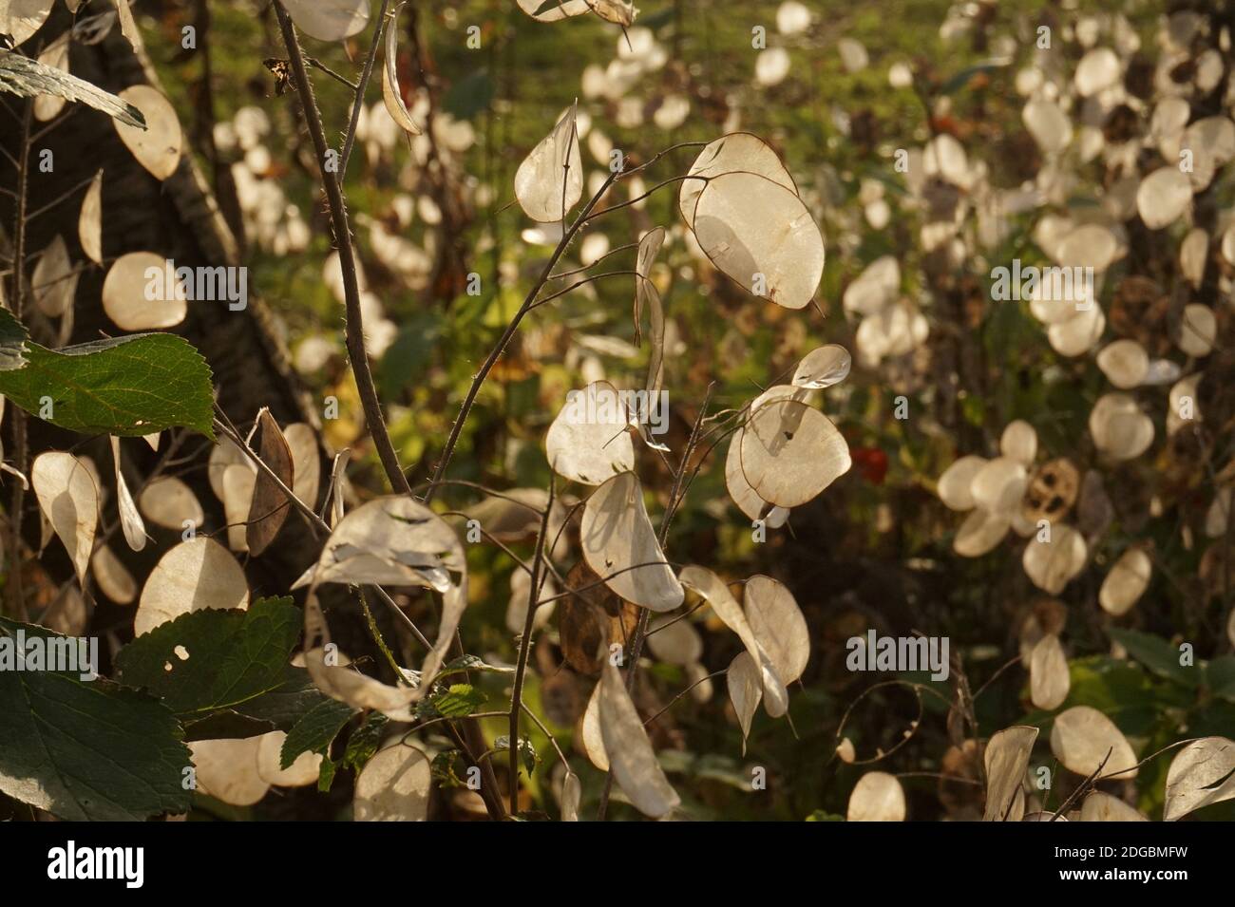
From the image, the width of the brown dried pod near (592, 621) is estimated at 2.5cm.
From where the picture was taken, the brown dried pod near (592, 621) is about 62.8cm away.
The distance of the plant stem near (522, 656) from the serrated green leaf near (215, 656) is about 12.1cm.
